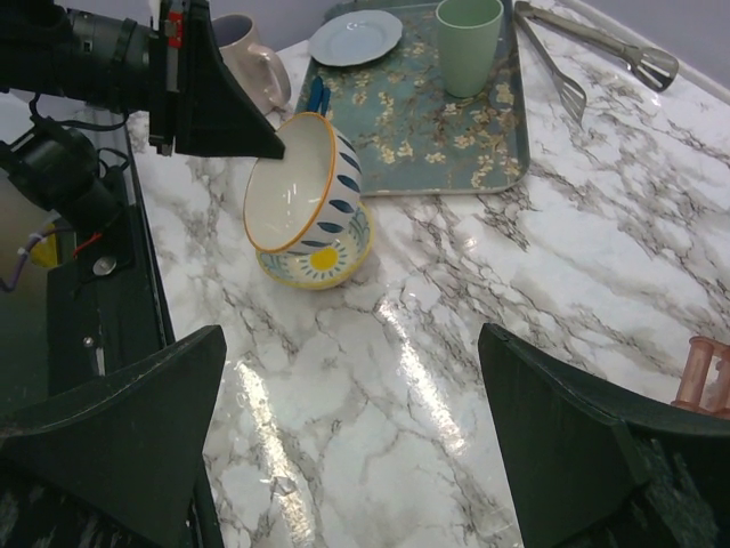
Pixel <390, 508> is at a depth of 14 inches.
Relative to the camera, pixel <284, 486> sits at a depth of 15 inches.
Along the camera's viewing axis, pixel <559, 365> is 4 inches out.
